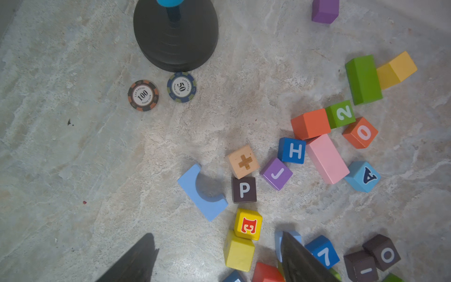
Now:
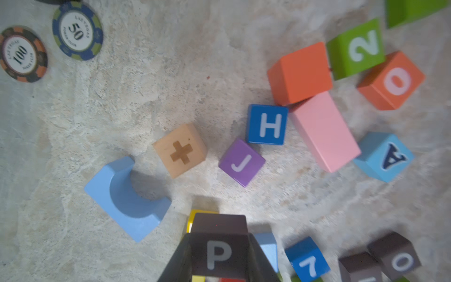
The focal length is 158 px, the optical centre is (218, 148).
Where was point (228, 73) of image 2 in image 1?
[268, 118]
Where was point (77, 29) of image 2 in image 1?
[182, 85]
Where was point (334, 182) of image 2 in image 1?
[335, 193]
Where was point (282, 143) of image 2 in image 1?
[302, 162]
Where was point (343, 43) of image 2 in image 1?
[333, 110]
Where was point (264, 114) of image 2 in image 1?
[292, 143]
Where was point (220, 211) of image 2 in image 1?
[258, 211]
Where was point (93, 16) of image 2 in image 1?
[193, 80]
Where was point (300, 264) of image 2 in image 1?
[318, 254]
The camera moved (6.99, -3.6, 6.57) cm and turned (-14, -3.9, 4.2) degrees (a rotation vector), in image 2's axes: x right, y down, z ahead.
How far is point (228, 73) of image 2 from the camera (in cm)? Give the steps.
Same point in image 1: (268, 118)
Lens distortion: small, but non-square pixels can throw off triangulation
Depth by eye ≈ 13.1 cm
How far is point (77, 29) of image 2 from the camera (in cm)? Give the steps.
Same point in image 1: (182, 85)
Lens distortion: small, but non-square pixels can throw off triangulation
Depth by eye ≈ 12.6 cm
